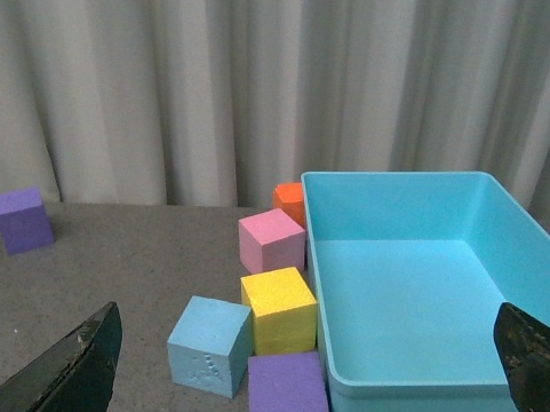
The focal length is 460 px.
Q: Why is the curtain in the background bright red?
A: It isn't red; the curtain is grey.
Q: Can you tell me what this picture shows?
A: Several colourful blocks sit on a grey speckled surface beside an empty light blue bin, with a curtain behind and dark gripper fingers at the edges.
Q: Give me the range from the camera to the blue bin near (535, 264). In centimetres, please.
A: ~46.6 cm.
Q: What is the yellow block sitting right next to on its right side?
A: The yellow block is right next to the blue bin.
